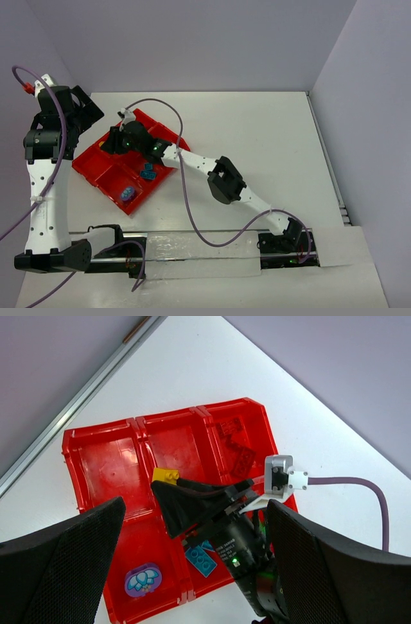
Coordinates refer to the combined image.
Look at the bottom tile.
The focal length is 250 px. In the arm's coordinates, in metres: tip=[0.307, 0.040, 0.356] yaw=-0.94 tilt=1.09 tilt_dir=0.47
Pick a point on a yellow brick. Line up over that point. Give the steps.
Yellow brick: at (166, 474)
Going straight down, the gripper lands at: (160, 509)
Gap right in the picture ≈ 0.009 m
Gap up in the picture ≈ 0.049 m
Picture right, in the arm's axes = (cos(yaw), sin(yaw)) = (cos(-0.94), sin(-0.94)) = (0.590, -0.808)
Picture up, in the arm's axes = (-sin(yaw), cos(yaw)) = (0.808, 0.590)
Move = gap right · picture right + gap up · picture up = 0.009 · (0.590, -0.808) + 0.049 · (0.808, 0.590) = (0.045, 0.022) m
New position = tip + move = (0.307, 0.040) + (0.045, 0.022) = (0.352, 0.062) m
Distance to move = √(0.045² + 0.022²) = 0.050 m
Lined up already (within 0.02 m)? 0.050 ≥ 0.02, so no
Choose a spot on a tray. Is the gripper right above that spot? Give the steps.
Tray: at (106, 463)
Going straight down, the gripper lands at: (160, 509)
Gap right in the picture ≈ -0.083 m
Gap up in the picture ≈ 0.087 m
Picture right, in the arm's axes = (cos(yaw), sin(yaw)) = (cos(-0.94), sin(-0.94)) = (0.590, -0.808)
Picture up, in the arm's axes = (-sin(yaw), cos(yaw)) = (0.808, 0.590)
Move = gap right · picture right + gap up · picture up = -0.083 · (0.590, -0.808) + 0.087 · (0.808, 0.590) = (0.021, 0.118) m
New position = tip + move = (0.307, 0.040) + (0.021, 0.118) = (0.328, 0.158) m
Distance to move = √(0.021² + 0.118²) = 0.120 m
Lined up (within 0.02 m)? 0.120 ≥ 0.02, so no
